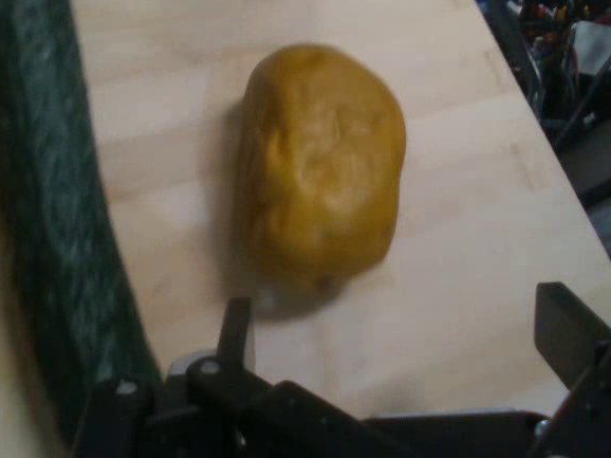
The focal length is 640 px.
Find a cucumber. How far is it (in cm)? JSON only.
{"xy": [52, 216], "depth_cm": 20.7}
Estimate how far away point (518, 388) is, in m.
0.250
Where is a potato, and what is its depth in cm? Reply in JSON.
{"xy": [320, 167], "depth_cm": 21.4}
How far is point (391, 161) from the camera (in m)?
0.224
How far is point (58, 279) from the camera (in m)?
0.202
